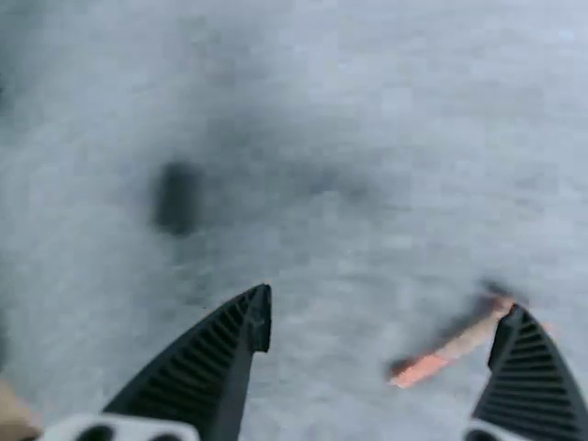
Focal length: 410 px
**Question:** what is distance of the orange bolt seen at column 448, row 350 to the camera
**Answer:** Roughly 202 millimetres

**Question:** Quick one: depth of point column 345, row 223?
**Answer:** Roughly 220 millimetres

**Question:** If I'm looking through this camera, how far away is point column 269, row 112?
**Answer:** Roughly 237 millimetres

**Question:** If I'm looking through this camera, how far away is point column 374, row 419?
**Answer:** Roughly 197 millimetres

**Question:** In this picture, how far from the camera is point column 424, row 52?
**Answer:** Roughly 242 millimetres

